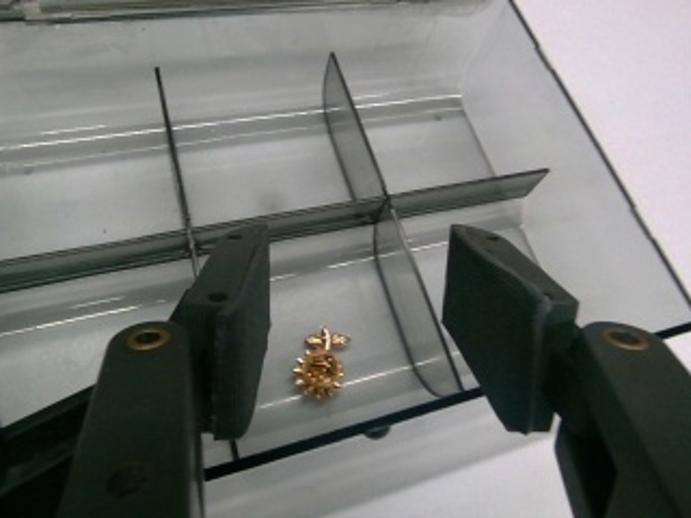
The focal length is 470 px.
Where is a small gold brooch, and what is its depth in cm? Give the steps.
Position in the image: (322, 363)
Edges: (310, 395), (333, 332)
Apparent size = sqrt((333 - 310)**2 + (395 - 332)**2) = 67 px
Real size ~ 2.0 cm
Depth = focal length * real size / apparent size = 470 * 2.0 / 67 = 14.0 cm
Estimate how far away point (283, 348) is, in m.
0.142
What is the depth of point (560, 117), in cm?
14.6
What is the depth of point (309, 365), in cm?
13.8
